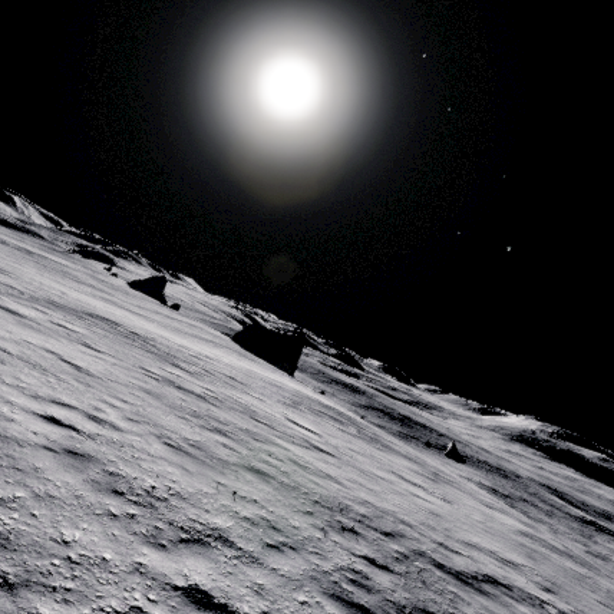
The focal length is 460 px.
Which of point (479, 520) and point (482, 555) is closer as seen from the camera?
point (482, 555)

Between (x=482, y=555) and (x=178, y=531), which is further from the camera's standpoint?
(x=482, y=555)

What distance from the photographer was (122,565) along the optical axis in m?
4.43

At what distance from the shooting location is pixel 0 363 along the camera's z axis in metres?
8.74

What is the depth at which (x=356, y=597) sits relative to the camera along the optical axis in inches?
244

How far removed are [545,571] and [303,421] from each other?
9844 millimetres

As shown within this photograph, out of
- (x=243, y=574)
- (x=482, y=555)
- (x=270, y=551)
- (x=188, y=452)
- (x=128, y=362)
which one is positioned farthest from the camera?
(x=128, y=362)

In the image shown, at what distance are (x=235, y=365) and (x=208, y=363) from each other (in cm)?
744

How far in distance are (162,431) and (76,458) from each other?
3.09m

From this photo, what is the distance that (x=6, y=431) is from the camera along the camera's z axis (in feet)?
19.6

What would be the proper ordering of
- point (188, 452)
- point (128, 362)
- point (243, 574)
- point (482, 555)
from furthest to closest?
point (128, 362) > point (482, 555) > point (188, 452) > point (243, 574)

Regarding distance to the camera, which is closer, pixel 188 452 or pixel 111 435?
pixel 111 435

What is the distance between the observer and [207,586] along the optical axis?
4787mm

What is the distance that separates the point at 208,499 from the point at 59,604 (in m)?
3.46

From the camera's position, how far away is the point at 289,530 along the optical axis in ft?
24.0

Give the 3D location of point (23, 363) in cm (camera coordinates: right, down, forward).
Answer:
(-610, 124, 945)

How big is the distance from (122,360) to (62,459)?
8953 millimetres

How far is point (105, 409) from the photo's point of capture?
889cm

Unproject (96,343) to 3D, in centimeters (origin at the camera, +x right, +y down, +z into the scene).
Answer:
(-739, 132, 1558)

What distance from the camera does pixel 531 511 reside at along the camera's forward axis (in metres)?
80.2

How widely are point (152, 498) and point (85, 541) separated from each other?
1613 mm

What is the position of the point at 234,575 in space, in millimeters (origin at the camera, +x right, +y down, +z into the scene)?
(-859, 3159, 5236)

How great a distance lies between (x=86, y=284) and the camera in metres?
57.5
